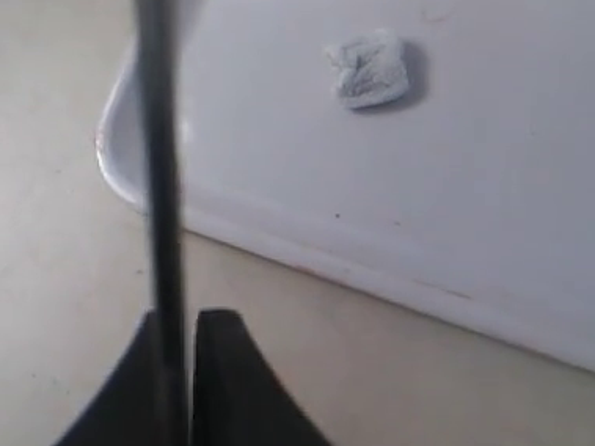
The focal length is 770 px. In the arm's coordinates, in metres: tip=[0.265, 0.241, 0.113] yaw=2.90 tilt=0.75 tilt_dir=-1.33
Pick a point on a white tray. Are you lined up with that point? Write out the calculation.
White tray: pixel (517, 201)
Going straight down, the gripper lands at: (349, 381)
Error right in the image ≈ 0.051 m
Error up in the image ≈ 0.053 m
Image right, in the arm's axes = (cos(yaw), sin(yaw)) = (cos(2.90), sin(2.90)) = (-0.971, 0.239)
Image up, in the arm's axes = (-sin(yaw), cos(yaw)) = (-0.239, -0.971)
Move = error right × image right + error up × image up = 0.051 × (-0.971, 0.239) + 0.053 × (-0.239, -0.971) = (-0.062, -0.039) m
New position = tip + move = (0.265, 0.241) + (-0.062, -0.039) = (0.203, 0.202) m
Length of the move = √((-0.062)² + (-0.039)²) = 0.073 m
Lined up (within 0.02 m)? 0.073 ≥ 0.02, so no
